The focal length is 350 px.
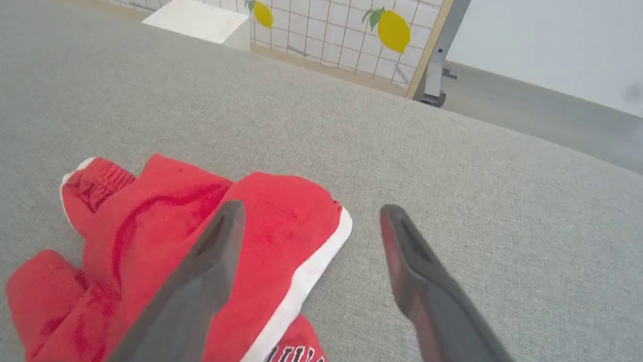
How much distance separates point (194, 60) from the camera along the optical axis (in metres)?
0.396

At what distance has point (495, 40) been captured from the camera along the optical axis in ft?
3.103

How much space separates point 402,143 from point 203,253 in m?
0.298

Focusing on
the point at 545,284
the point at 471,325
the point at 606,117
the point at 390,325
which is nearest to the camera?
the point at 471,325

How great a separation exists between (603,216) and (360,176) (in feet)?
0.765

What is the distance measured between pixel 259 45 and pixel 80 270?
86.5 cm

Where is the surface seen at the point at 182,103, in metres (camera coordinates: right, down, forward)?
(-0.138, -0.077, 0.337)

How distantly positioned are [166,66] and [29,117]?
0.467ft

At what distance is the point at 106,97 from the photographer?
0.327m

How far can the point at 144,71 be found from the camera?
0.364 metres

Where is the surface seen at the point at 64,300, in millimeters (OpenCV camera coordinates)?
(-152, 71, 193)

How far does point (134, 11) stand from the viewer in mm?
998

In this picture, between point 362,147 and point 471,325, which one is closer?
point 471,325

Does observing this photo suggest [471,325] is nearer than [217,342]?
Yes

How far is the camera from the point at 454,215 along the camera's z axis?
301 mm

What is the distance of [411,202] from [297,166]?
0.341 feet

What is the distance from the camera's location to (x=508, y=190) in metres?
0.335

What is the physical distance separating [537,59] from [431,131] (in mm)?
785

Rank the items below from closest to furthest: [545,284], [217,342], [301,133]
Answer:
[217,342], [545,284], [301,133]

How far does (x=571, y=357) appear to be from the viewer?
242 millimetres

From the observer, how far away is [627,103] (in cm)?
95.9

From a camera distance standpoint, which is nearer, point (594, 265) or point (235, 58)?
point (594, 265)

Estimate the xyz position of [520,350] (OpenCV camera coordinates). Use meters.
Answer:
(0.133, 0.114, 0.237)
